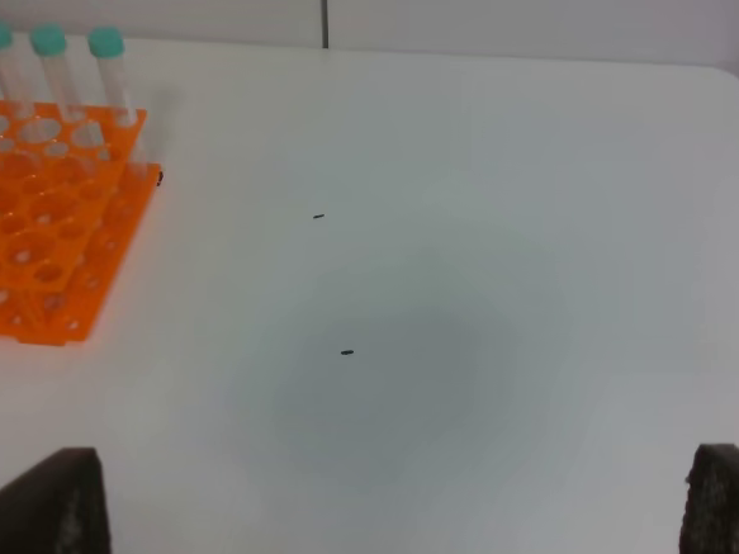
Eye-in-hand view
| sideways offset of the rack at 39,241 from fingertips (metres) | 0.196 left |
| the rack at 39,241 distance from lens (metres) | 0.455 |
